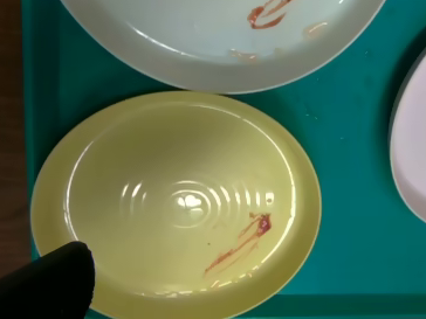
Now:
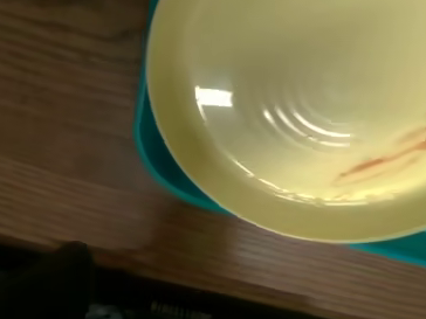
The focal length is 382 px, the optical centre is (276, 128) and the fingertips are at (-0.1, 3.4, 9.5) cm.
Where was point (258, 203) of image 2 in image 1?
[149, 308]
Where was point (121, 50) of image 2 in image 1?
[18, 224]
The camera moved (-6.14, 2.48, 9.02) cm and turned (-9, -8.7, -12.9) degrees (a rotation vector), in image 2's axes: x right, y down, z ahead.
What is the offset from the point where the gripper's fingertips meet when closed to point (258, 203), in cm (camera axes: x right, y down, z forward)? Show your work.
Same point in image 1: (149, 308)
Lens distortion: small
Without the rotation = (149, 308) rotated by (9, 8.7, 12.9) degrees = (188, 211)
Disparity in x = 188 - 258 = -70 px
Pixels from centre = 188 - 276 = -88 px
Depth = (focal length · move right - pixels from centre · move ahead) / disparity = (382 · (-6.14) - (-88) · 9.02) / (-70) = (-2345.48 - (-793.76)) / (-70) = -1551.72 / (-70) = 22.2 cm
Right of the camera = (x - centre x) · depth / focal length = (258 - 276) · 22.2 / 382 = -1.0 cm
Down from the camera = (y - centre y) · depth / focal length = (203 - 128) · 22.2 / 382 = 4.4 cm
Offset = (right, down, depth) - fingertips = (-1.0, 4.4, 22.2) - (-0.1, 3.4, 9.5) = (-0.9, 1.0, 12.7) cm
Would the fingertips close on that exact spot? no
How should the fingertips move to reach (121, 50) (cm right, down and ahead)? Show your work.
Same point in image 1: (18, 224)
Lens distortion: small
Without the rotation = (18, 224) rotated by (9, 8.7, 12.9) degrees = (91, 110)
Disparity in y = 110 - 50 = 60 px
Pixels from centre = 110 - 128 = -18 px
Depth = (focal length · move down - pixels from centre · move ahead) / disparity = (382 · 2.48 - (-18) · 9.02) / 60 = (947.36 - (-162.36)) / 60 = 1109.72 / 60 = 18.5 cm
Right of the camera = (x - centre x) · depth / focal length = (121 - 276) · 18.5 / 382 = -7.5 cm
Down from the camera = (y - centre y) · depth / focal length = (50 - 128) · 18.5 / 382 = -3.8 cm
Offset = (right, down, depth) - fingertips = (-7.5, -3.8, 18.5) - (-0.1, 3.4, 9.5) = (-7.4, -7.2, 9.0) cm
Would the fingertips close on that exact spot? no
